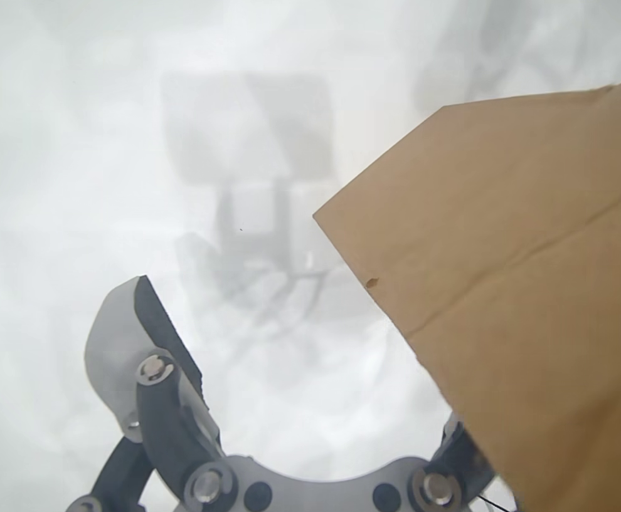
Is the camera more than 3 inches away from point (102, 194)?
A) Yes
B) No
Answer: A)
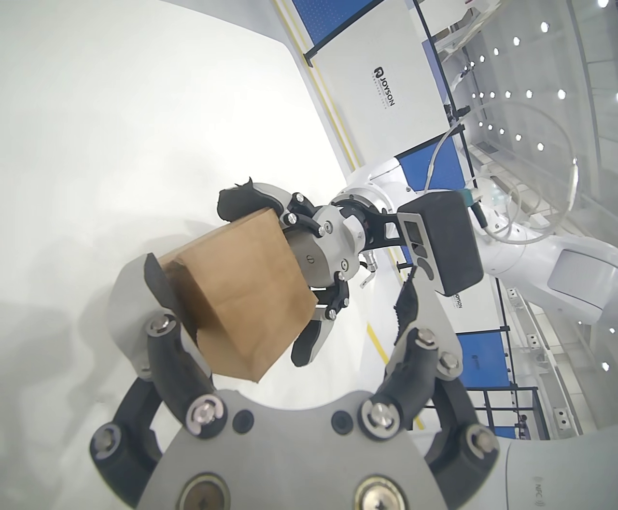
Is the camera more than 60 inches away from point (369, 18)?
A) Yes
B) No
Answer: A)
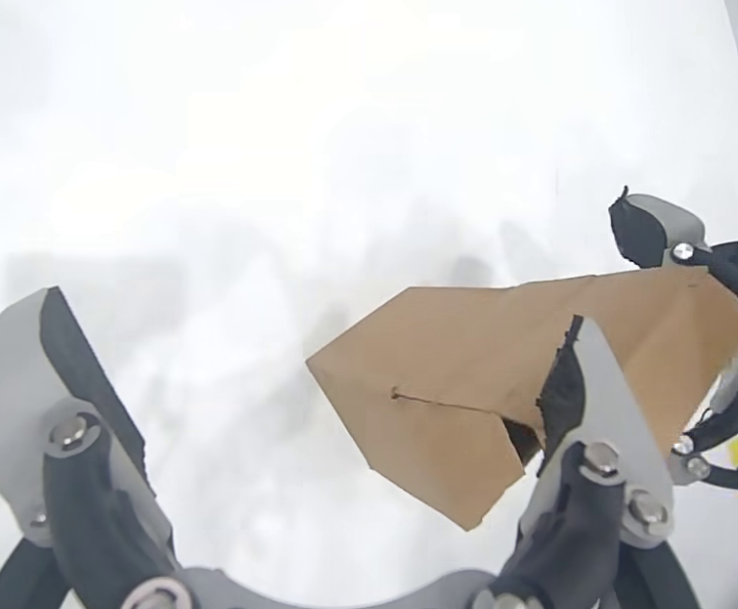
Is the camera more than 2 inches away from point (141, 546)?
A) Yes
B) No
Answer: A)
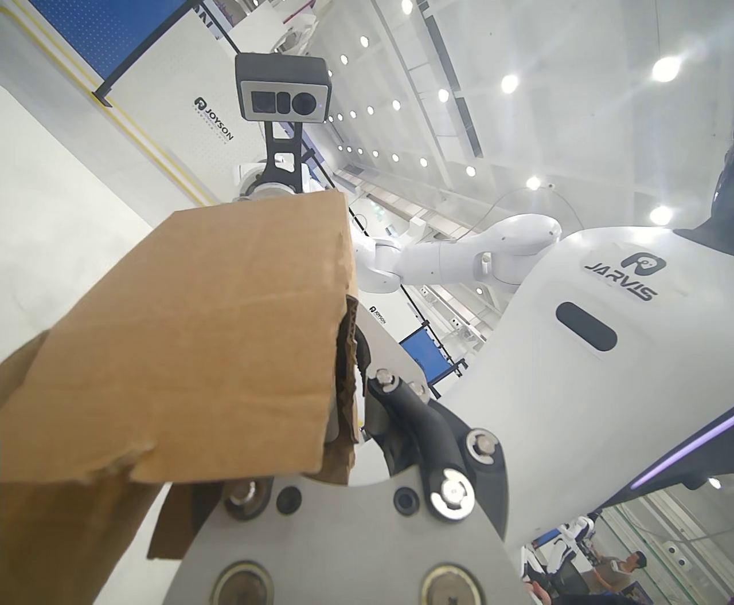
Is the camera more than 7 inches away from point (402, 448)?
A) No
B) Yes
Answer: A)
